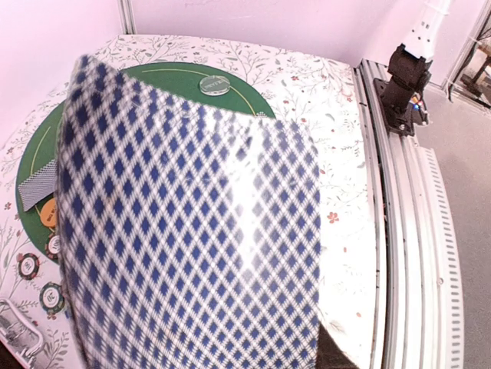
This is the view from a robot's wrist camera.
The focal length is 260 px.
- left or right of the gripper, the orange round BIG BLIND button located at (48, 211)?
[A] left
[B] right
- A
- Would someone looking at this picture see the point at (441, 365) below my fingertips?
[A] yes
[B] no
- A
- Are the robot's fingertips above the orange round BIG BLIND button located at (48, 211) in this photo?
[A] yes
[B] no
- B
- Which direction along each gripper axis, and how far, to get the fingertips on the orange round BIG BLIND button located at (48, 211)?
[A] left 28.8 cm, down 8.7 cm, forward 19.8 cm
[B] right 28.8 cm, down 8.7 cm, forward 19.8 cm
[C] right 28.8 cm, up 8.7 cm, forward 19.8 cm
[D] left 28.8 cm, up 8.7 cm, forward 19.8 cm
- A
